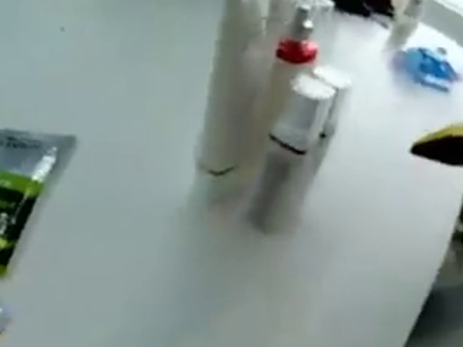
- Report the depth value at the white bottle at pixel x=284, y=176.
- 24 centimeters
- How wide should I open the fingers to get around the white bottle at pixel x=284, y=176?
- 3 centimeters
